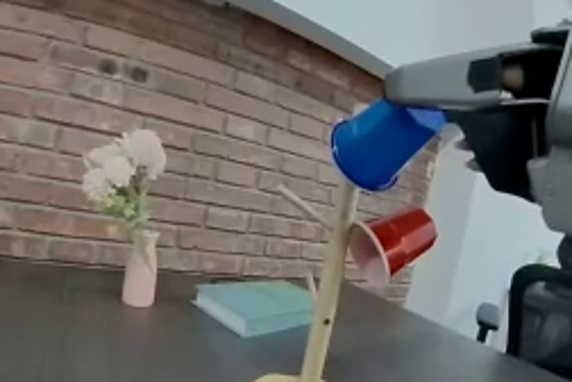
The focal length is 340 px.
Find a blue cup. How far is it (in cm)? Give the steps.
Pixel: (387, 135)
Opposite edges: (358, 114), (410, 159)
Span in the image = √((410 - 358)² + (159 - 114)²) = 69 px
Physical span ≈ 5.3 cm
Distance from the camera = focal length · physical span / span in the image = 340 · 5.3 / 69 = 26.1 cm
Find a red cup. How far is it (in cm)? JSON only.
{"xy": [382, 246], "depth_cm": 31.5}
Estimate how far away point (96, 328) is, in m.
0.443
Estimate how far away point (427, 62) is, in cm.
19.3
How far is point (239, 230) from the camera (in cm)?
89.4
